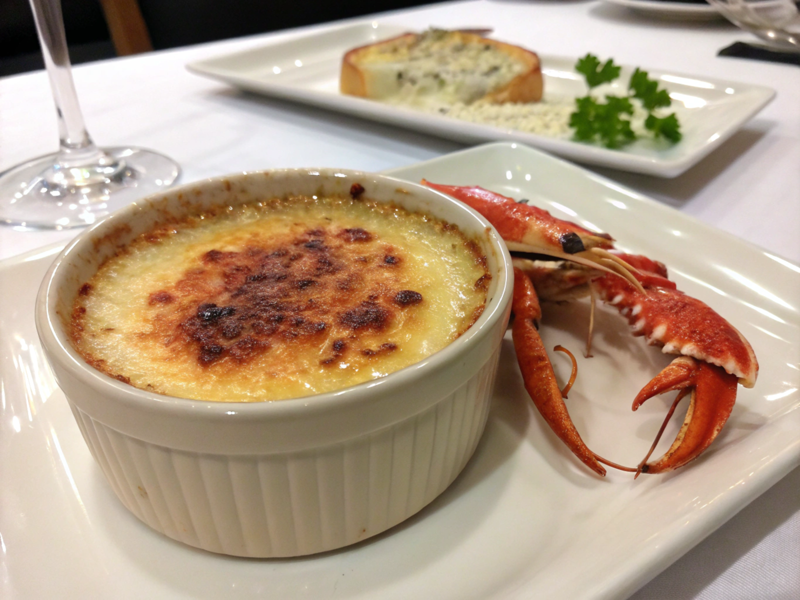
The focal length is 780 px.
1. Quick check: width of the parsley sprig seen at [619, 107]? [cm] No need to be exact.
4 centimetres.
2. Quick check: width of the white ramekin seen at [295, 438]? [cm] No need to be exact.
9 centimetres.
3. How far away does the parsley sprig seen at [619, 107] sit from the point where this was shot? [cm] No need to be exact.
31 centimetres.
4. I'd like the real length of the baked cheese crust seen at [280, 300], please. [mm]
104 millimetres.
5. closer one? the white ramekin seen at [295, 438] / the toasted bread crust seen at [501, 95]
The white ramekin.
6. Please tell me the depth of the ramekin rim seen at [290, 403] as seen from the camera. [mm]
151 millimetres.
